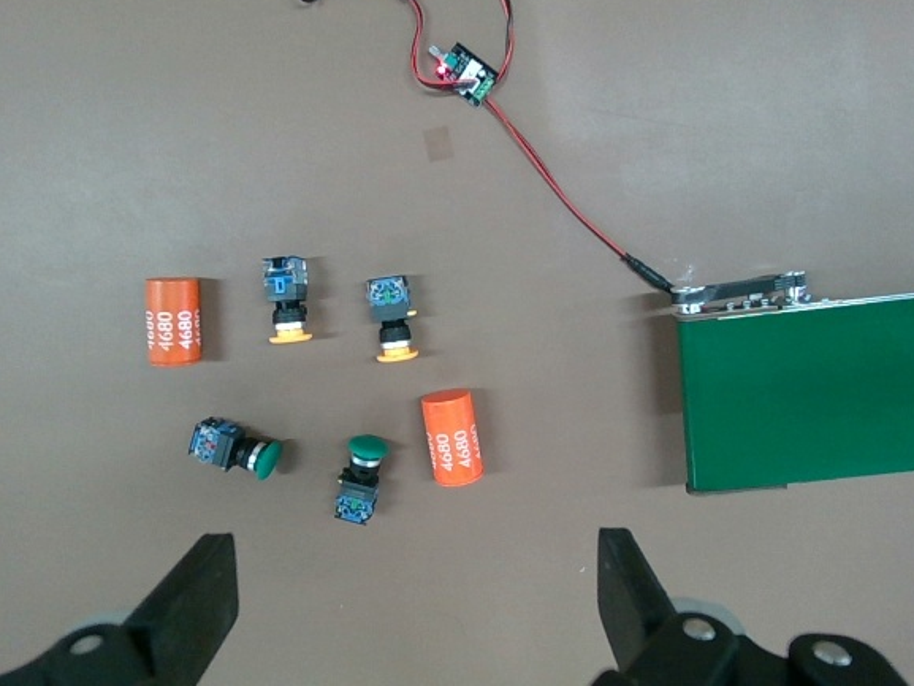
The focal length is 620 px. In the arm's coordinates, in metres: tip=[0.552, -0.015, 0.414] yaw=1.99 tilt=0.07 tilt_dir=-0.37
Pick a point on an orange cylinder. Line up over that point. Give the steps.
Orange cylinder: pixel (458, 434)
Spot straight below the gripper: (472, 315)
Error right in the image ~ -0.013 m
Error up in the image ~ -0.103 m
Image right, in the arm's axes = (cos(yaw), sin(yaw)) = (cos(1.99), sin(1.99)) = (-0.407, 0.913)
Image up, in the arm's axes = (-sin(yaw), cos(yaw)) = (-0.913, -0.407)
Move = error right * image right + error up * image up = -0.013 * (-0.407, 0.913) + (-0.103) * (-0.913, -0.407) = (0.099, 0.030) m
New position = tip + move = (0.552, -0.015) + (0.099, 0.030) = (0.651, 0.015) m
Length of the move = sqrt(0.099**2 + 0.030**2) = 0.103 m
Lined up to begin with (within 0.02 m)? 0.103 >= 0.02, so no
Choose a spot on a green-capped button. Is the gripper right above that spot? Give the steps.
Green-capped button: pixel (361, 479)
Spot straight below the gripper: (472, 315)
Error right in the image ~ -0.107 m
Error up in the image ~ -0.152 m
Image right, in the arm's axes = (cos(yaw), sin(yaw)) = (cos(1.99), sin(1.99)) = (-0.407, 0.913)
Image up, in the arm's axes = (-sin(yaw), cos(yaw)) = (-0.913, -0.407)
Move = error right * image right + error up * image up = -0.107 * (-0.407, 0.913) + (-0.152) * (-0.913, -0.407) = (0.182, -0.036) m
New position = tip + move = (0.552, -0.015) + (0.182, -0.036) = (0.734, -0.051) m
Length of the move = sqrt(0.182**2 + (-0.036)**2) = 0.186 m
Lined up (within 0.02 m)? 0.186 >= 0.02, so no
